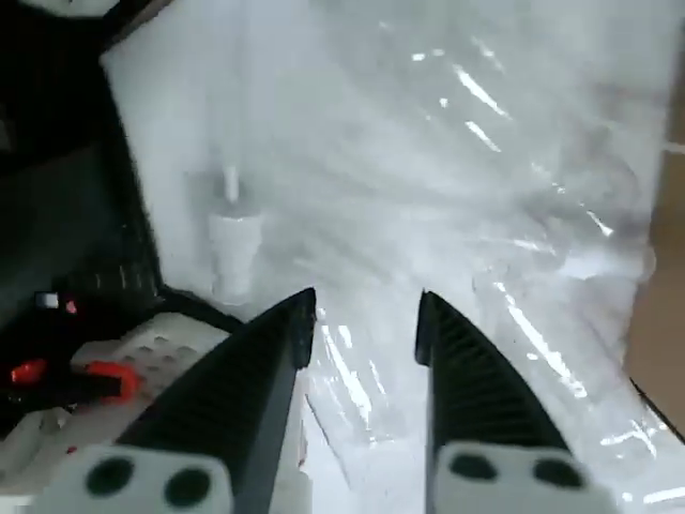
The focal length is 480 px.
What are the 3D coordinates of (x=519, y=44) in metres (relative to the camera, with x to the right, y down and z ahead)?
(0.066, -0.085, 0.194)

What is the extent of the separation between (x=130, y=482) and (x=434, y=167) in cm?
16.8

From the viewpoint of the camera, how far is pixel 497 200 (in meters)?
0.213

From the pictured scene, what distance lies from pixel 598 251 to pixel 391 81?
0.120 m

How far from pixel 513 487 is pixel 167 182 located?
0.182 meters

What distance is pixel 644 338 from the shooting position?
0.223 metres

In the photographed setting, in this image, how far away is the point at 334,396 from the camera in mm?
242

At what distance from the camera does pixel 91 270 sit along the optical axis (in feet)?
0.689

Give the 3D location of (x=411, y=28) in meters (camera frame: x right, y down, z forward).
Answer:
(0.023, -0.090, 0.191)

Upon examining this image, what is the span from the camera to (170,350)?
213 mm

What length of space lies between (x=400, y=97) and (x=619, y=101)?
0.299 ft

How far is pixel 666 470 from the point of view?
263 mm

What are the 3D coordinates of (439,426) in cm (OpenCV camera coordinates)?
(1.6, 3.1, 8.9)

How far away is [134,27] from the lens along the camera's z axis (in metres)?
0.185

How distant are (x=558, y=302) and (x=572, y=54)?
0.108 m

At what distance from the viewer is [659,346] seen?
21.3 centimetres

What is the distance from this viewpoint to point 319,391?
240mm

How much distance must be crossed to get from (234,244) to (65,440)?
0.103m
